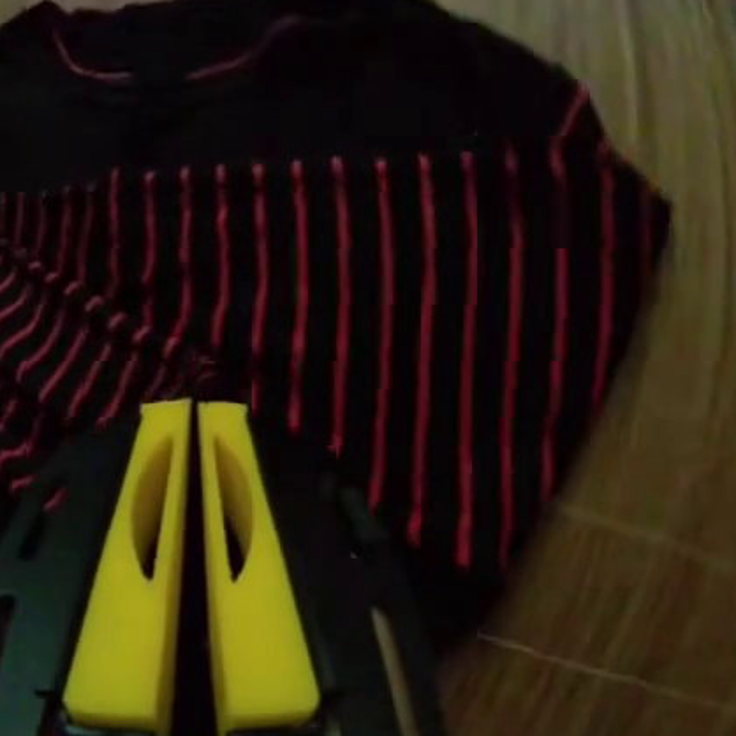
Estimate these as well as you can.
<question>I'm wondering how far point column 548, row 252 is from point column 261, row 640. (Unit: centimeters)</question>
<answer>about 18.5 centimeters</answer>
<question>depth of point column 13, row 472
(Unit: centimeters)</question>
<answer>about 20.1 centimeters</answer>
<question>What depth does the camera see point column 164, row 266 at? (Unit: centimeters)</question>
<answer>about 21.6 centimeters</answer>
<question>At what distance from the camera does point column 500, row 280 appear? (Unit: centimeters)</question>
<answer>about 20.1 centimeters</answer>
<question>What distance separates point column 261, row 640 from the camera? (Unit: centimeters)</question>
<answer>about 6.3 centimeters</answer>
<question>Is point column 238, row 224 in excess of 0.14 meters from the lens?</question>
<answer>yes</answer>
